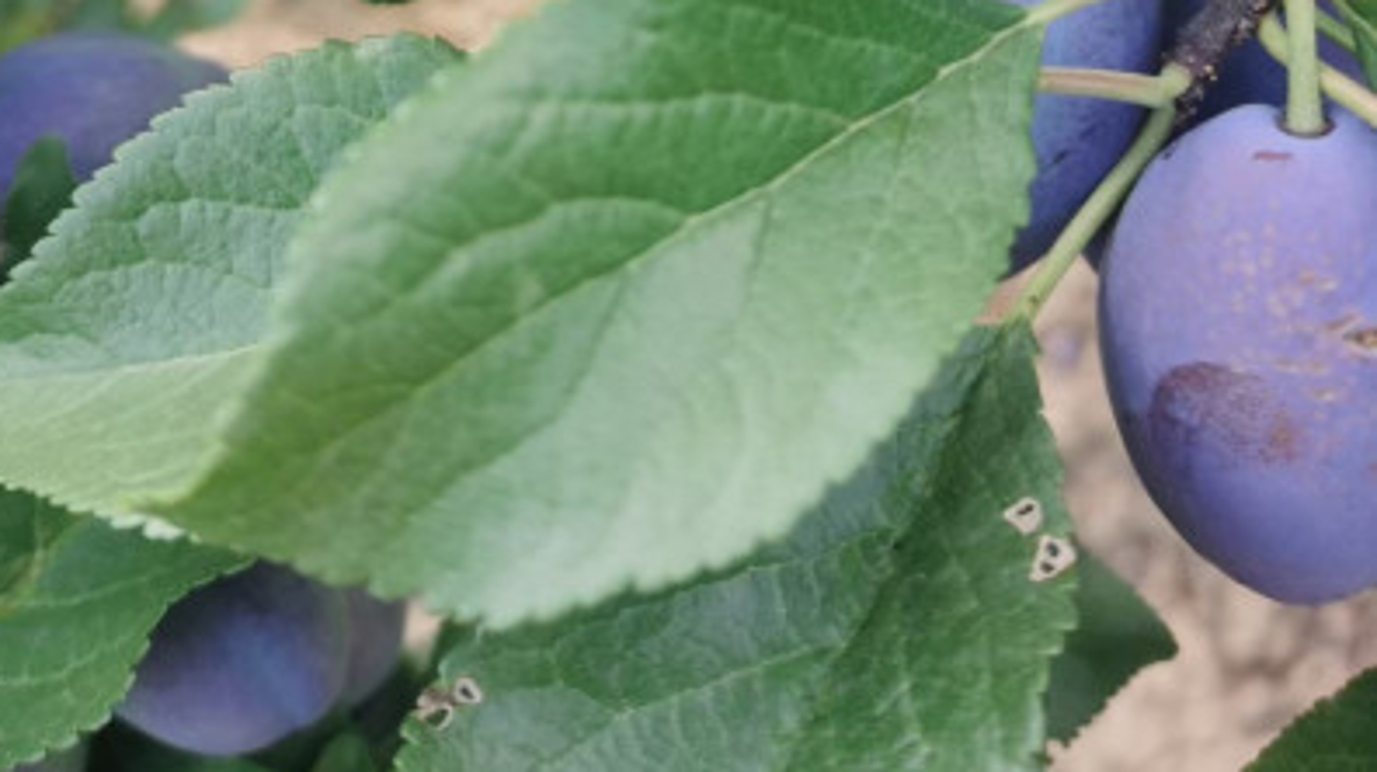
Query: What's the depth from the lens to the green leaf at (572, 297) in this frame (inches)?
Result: 11.6 inches.
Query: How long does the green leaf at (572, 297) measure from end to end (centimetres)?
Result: Somewhere around 8.7 centimetres.
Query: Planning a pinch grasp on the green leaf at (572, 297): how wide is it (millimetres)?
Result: That'd be about 46 millimetres.
